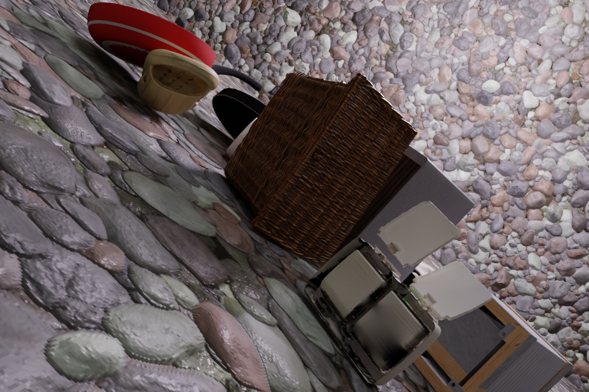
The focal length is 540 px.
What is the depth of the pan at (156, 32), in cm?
95.0
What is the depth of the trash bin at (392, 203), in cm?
87.8
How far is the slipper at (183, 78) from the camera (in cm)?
86.5
